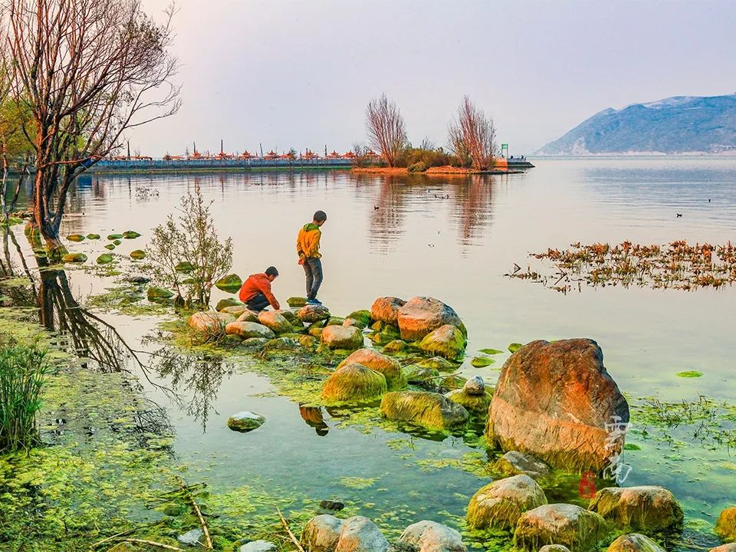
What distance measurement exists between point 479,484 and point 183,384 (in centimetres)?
498

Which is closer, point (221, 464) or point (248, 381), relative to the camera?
point (221, 464)

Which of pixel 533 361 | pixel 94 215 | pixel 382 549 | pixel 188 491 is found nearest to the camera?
pixel 382 549

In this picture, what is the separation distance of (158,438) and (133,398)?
1577 mm

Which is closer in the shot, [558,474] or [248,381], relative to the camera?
[558,474]

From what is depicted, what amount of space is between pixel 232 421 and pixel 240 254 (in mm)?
15927

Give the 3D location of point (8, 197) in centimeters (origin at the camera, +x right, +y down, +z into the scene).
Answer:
(-2569, -562, 5114)

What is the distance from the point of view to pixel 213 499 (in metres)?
6.73

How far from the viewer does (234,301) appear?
15566 millimetres

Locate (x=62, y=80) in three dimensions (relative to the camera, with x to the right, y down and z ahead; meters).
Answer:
(-10.19, -6.51, 23.86)

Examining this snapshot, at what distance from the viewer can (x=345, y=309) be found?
15631 millimetres

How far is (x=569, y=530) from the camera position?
5906 millimetres

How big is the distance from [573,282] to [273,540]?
14.6 metres

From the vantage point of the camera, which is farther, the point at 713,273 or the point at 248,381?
the point at 713,273

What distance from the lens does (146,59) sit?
921 inches

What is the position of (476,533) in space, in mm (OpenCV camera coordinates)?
(941, 2231, 6219)

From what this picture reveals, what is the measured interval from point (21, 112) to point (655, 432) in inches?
900

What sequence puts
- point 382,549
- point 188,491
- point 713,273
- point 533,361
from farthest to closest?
point 713,273 → point 533,361 → point 188,491 → point 382,549

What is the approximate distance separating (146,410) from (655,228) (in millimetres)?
26017

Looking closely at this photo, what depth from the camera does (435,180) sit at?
77532 millimetres

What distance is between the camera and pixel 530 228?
31.3 m

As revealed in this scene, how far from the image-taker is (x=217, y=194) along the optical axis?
55731mm

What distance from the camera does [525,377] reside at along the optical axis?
26.6 ft
